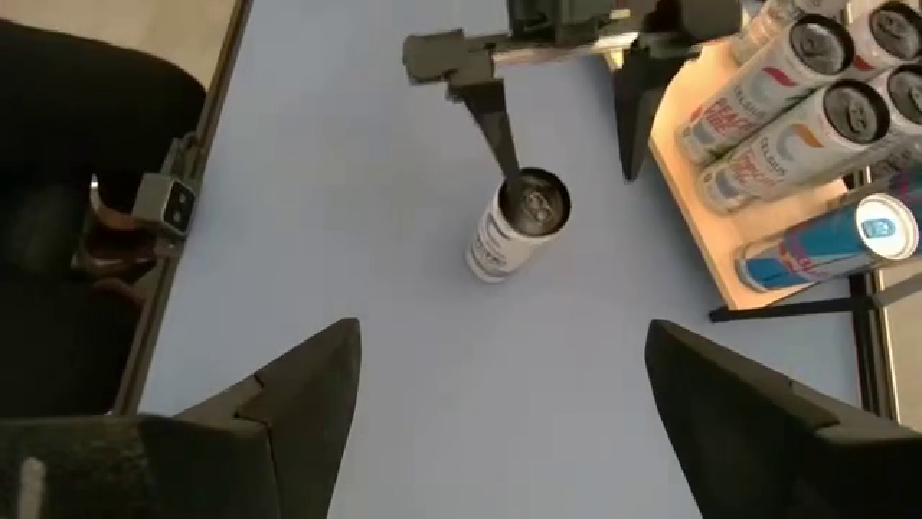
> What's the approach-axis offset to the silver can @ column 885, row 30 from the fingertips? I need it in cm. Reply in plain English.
The approach depth from the fingertips to the silver can @ column 885, row 30 is about 30.5 cm.
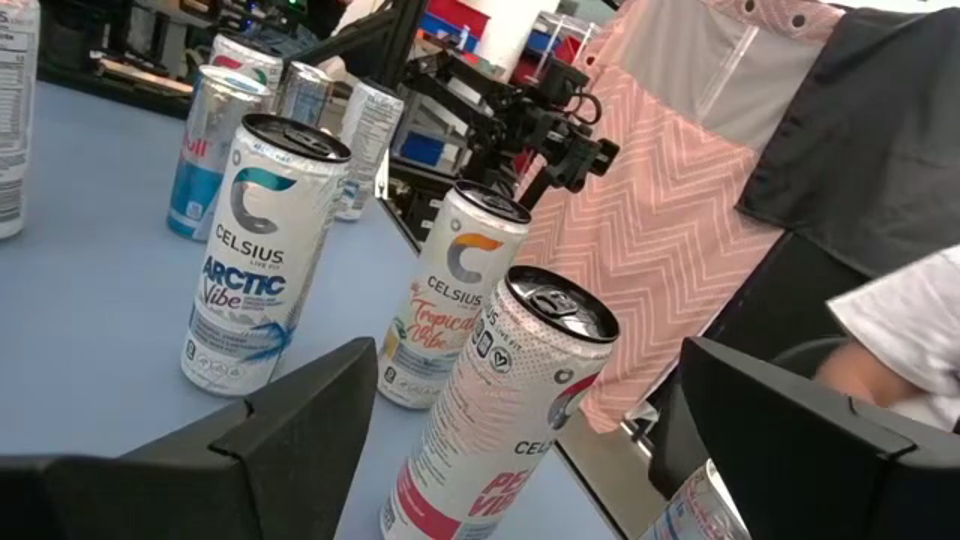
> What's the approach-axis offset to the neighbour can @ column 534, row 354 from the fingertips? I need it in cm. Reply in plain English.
The approach depth from the fingertips to the neighbour can @ column 534, row 354 is about 7.2 cm.
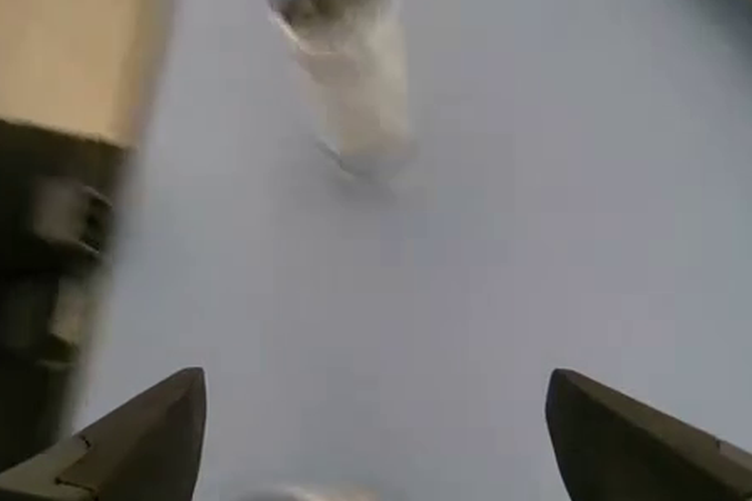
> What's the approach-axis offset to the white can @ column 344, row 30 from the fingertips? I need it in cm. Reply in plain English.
The approach depth from the fingertips to the white can @ column 344, row 30 is about 18.0 cm.
